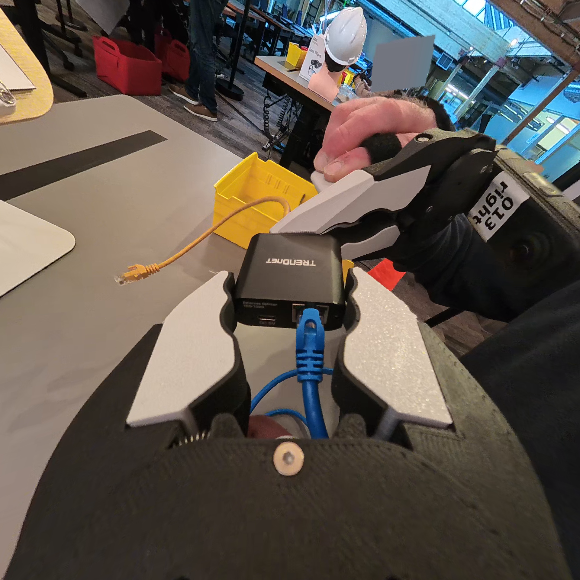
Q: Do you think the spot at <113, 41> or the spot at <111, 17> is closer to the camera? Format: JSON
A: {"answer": "spot at <113, 41>"}
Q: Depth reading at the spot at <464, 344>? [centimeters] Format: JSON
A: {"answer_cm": 197}
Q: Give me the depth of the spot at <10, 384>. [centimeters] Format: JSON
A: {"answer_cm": 24}
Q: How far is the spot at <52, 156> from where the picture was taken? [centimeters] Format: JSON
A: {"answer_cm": 44}
